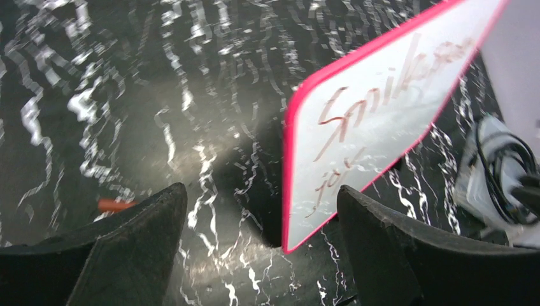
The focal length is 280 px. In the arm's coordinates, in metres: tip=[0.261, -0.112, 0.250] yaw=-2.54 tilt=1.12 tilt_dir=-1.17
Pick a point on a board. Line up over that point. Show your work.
Board: pixel (366, 105)
Where the gripper would land: (195, 202)
Gap right in the image ≈ 0.116 m
Gap up in the image ≈ 0.081 m
Image right, in the arm's axes = (cos(yaw), sin(yaw)) = (cos(-2.54), sin(-2.54)) = (-0.824, -0.566)
Image up, in the arm's axes = (-sin(yaw), cos(yaw)) = (0.566, -0.824)
Move = gap right × image right + gap up × image up = 0.116 × (-0.824, -0.566) + 0.081 × (0.566, -0.824) = (-0.050, -0.132) m
Target = tip + move = (0.261, -0.112) + (-0.050, -0.132) = (0.211, -0.244) m
Distance to move = √((-0.050)² + (-0.132)²) = 0.141 m
Lined up before the move (within 0.02 m)? 0.141 ≥ 0.02, so no
